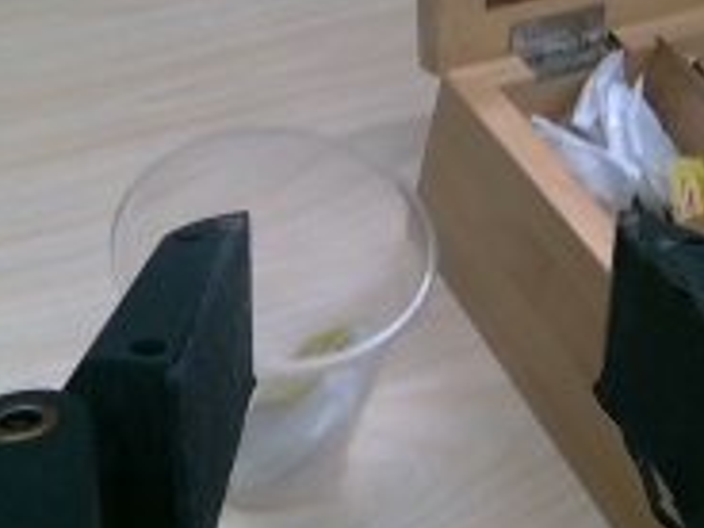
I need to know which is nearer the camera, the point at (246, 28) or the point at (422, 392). The point at (422, 392)
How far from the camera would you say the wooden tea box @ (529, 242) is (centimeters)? 24.3 cm
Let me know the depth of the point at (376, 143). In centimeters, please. 34.3 cm
